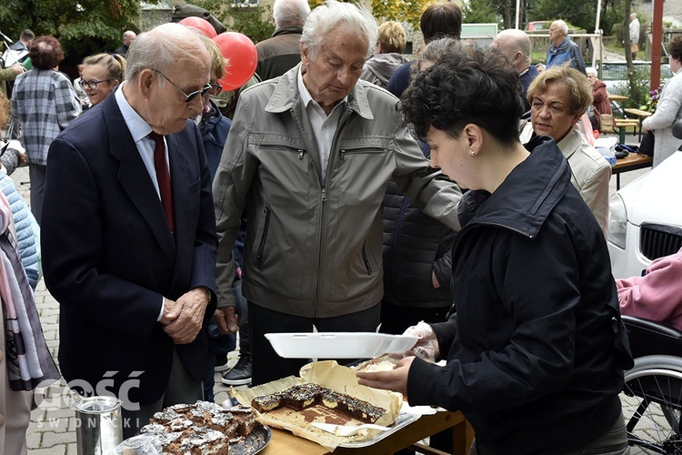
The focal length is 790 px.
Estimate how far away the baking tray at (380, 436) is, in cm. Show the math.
Edges: (339, 447), (420, 415)
Real size ≈ 27.0 cm
Size in the image = √((420 − 339)² + (447 − 415)²) = 87 px
Depth = focal length × real size ÷ size in the image = 790 × 27.0 ÷ 87 = 245.2 cm
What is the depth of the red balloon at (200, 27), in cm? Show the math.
Edges: (182, 19), (216, 35)
Real size ≈ 27.3 cm
Size in the image = √((216 − 182)² + (35 − 19)²) = 38 px
Depth = focal length × real size ÷ size in the image = 790 × 27.3 ÷ 38 = 567.6 cm
